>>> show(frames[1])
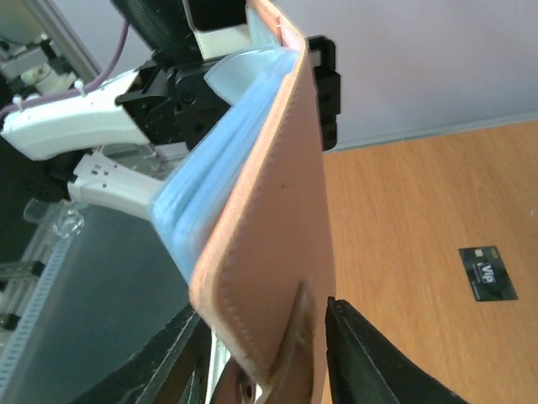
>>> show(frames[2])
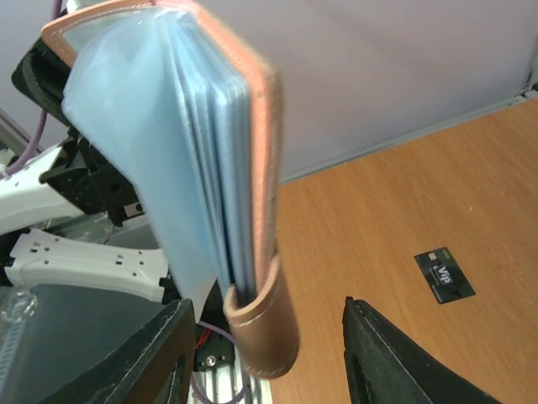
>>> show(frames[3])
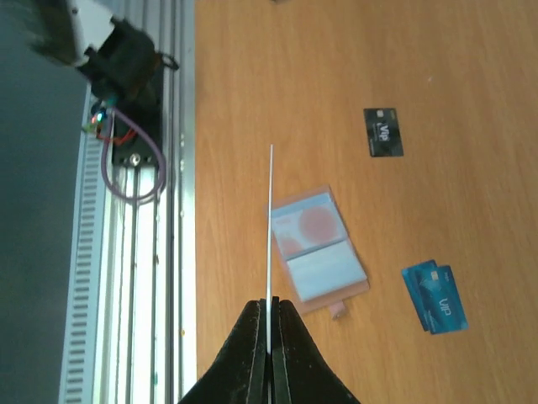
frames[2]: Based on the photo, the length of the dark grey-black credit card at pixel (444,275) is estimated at 8.2 cm.
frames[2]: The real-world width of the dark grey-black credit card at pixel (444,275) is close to 5.4 cm.
